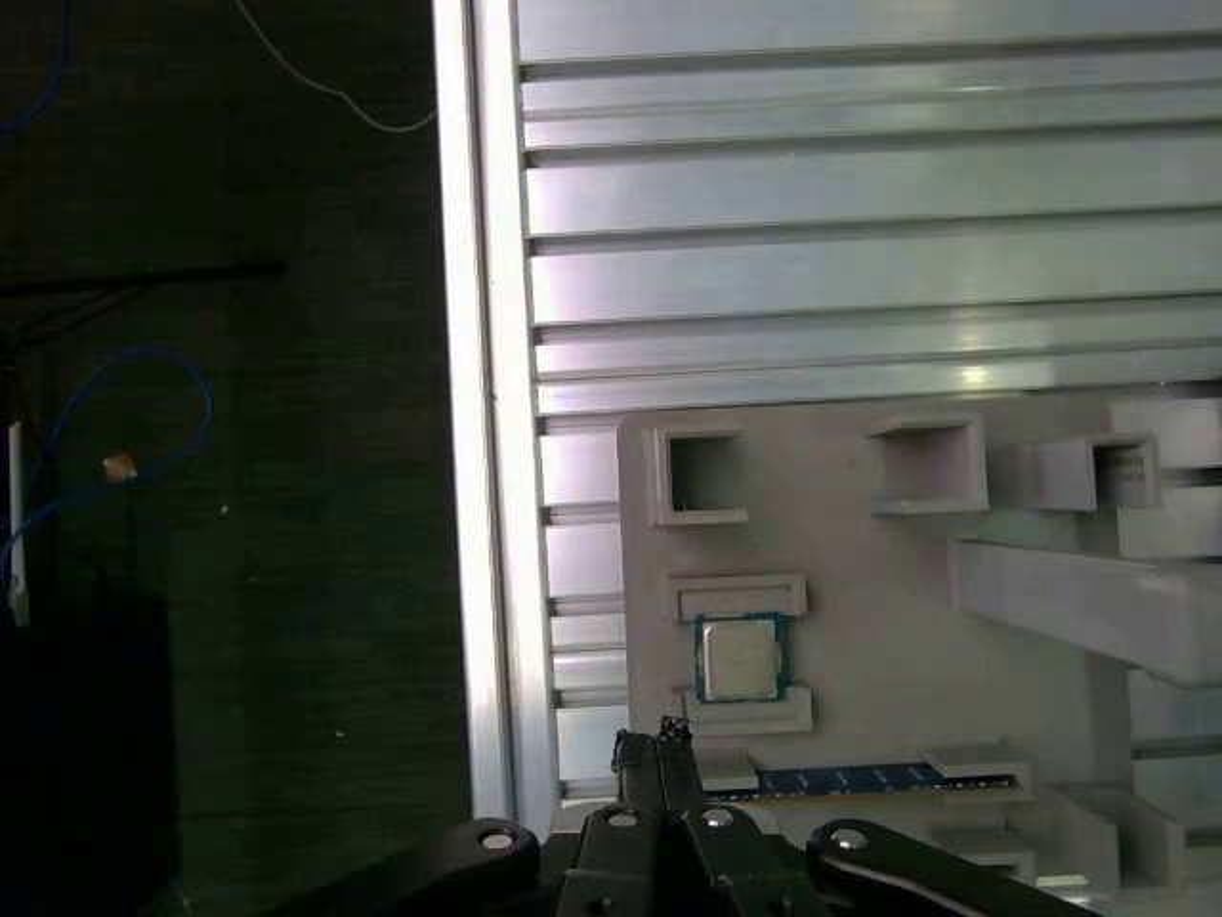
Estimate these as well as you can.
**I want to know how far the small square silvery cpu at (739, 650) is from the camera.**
12.2 in

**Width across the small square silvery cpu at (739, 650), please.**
1.4 in

